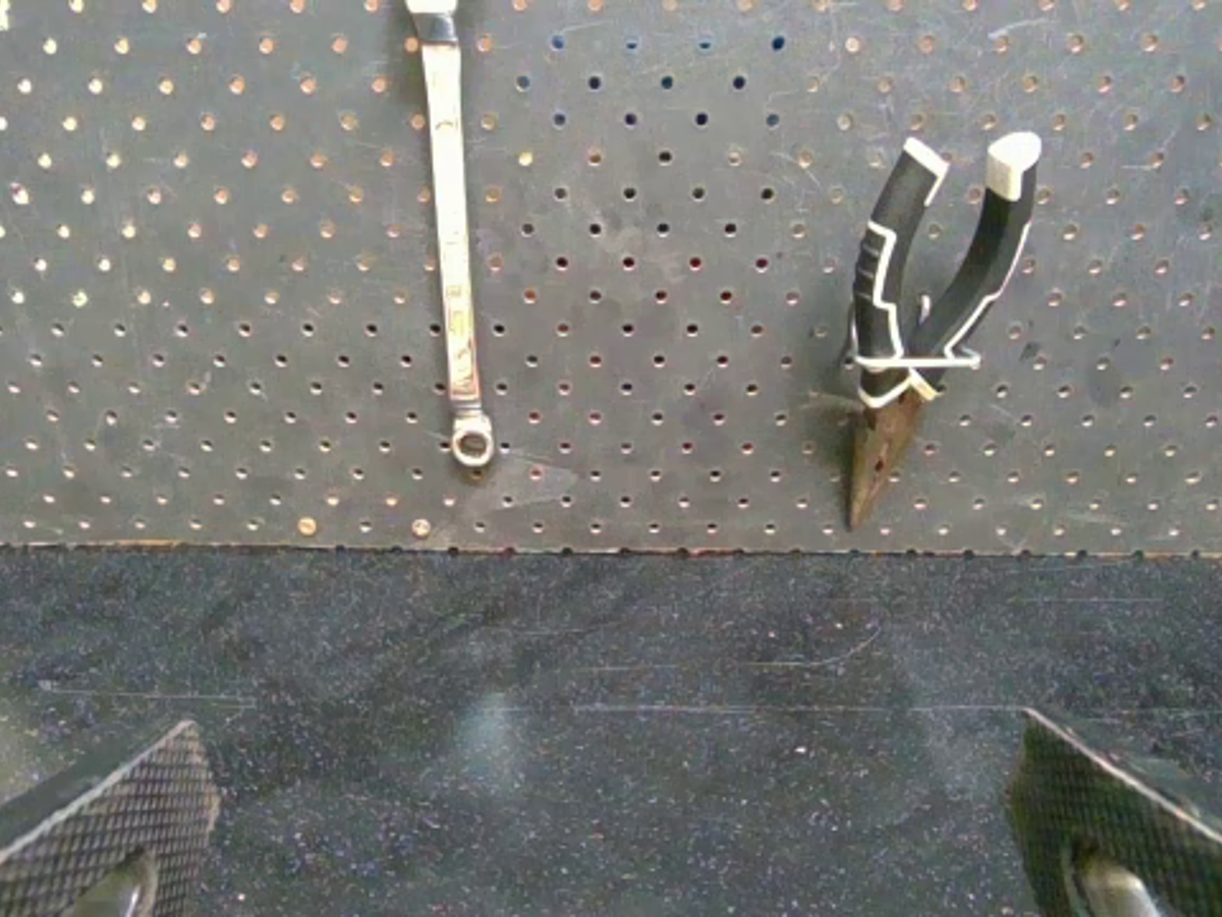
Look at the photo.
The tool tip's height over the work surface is 14.8 centimeters.
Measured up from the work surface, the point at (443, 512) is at 2.0 centimeters.
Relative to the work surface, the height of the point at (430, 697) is 0.0 centimeters.
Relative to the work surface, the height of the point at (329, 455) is 4.8 centimeters.
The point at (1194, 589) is 0.0 centimeters above the work surface.
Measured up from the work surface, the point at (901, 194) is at 16.8 centimeters.
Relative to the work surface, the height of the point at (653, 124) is 18.2 centimeters.
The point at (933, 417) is 6.7 centimeters above the work surface.
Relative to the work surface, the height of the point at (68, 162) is 17.0 centimeters.
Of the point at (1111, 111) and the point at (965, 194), the point at (1111, 111) is higher.
